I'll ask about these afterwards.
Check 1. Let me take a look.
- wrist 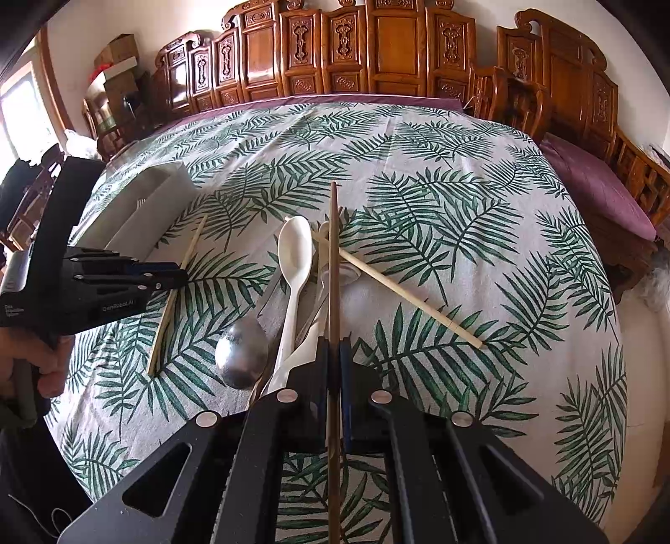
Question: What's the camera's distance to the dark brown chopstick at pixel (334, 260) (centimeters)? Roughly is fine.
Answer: ~15 centimeters

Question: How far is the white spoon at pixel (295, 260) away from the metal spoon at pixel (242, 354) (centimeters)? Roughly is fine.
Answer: ~9 centimeters

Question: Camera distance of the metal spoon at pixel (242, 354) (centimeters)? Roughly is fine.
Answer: ~16 centimeters

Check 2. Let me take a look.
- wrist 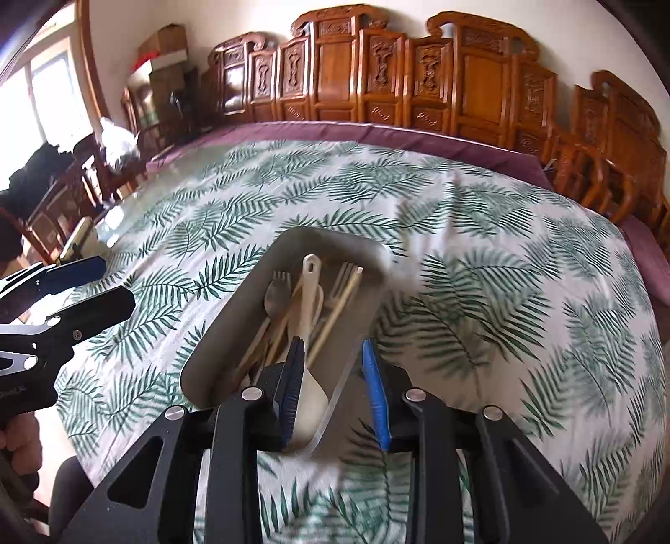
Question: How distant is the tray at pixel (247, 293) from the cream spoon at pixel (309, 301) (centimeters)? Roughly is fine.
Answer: ~6 centimeters

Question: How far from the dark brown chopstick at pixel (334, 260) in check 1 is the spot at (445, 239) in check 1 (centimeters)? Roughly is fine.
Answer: ~12 centimeters

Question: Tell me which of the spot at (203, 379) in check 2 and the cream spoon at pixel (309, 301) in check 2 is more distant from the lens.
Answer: the cream spoon at pixel (309, 301) in check 2

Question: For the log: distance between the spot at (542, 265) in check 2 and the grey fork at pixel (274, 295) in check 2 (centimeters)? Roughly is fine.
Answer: ~36 centimeters

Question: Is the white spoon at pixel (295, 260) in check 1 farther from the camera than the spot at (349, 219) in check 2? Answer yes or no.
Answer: no

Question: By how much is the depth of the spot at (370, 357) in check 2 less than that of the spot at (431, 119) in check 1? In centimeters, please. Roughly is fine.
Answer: 30 centimeters

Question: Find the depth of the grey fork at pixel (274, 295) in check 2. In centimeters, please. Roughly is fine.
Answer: ~26 centimeters

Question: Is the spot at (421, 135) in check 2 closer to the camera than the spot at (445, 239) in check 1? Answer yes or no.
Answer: no

